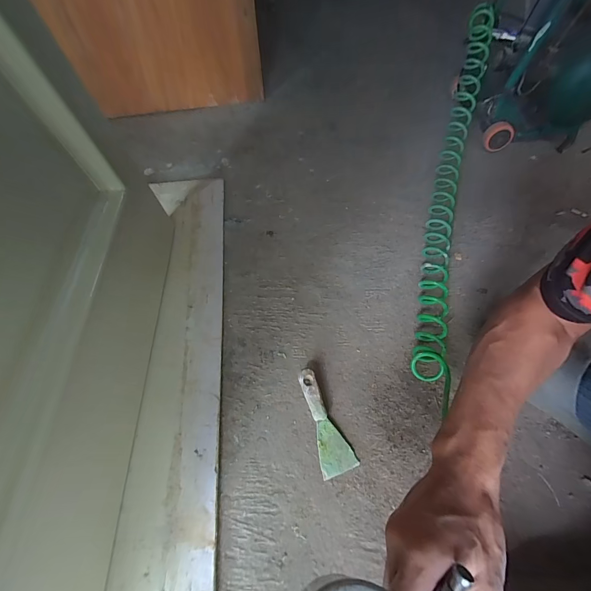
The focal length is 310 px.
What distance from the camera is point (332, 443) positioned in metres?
0.481

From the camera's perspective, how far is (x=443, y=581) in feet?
0.772

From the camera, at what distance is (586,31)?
0.747m

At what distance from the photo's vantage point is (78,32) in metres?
0.804

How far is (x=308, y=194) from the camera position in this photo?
79.5cm

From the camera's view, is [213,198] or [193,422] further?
[213,198]

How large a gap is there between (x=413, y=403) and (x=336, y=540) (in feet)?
0.771

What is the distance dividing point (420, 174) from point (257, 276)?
538mm

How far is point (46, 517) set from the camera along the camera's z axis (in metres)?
0.405

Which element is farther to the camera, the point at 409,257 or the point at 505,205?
the point at 505,205

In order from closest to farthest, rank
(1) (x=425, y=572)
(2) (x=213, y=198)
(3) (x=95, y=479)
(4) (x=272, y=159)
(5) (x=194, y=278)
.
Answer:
(1) (x=425, y=572), (3) (x=95, y=479), (5) (x=194, y=278), (2) (x=213, y=198), (4) (x=272, y=159)

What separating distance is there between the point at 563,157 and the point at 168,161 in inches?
46.88

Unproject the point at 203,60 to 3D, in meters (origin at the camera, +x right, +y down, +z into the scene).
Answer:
(-0.271, -0.690, 0.909)

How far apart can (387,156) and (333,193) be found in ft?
0.771

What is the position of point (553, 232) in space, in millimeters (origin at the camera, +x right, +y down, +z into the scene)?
(608, -149, 728)

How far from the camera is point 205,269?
66.3 centimetres

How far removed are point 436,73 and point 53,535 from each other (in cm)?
174.3

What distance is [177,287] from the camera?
635mm

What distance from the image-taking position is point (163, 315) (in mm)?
603

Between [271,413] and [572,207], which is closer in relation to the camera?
[271,413]

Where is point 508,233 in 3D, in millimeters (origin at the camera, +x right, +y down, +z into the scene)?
(507, -147, 735)

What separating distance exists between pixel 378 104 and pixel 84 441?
4.891 feet

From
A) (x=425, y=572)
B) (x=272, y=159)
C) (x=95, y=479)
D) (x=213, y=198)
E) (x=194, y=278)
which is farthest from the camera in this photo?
(x=272, y=159)
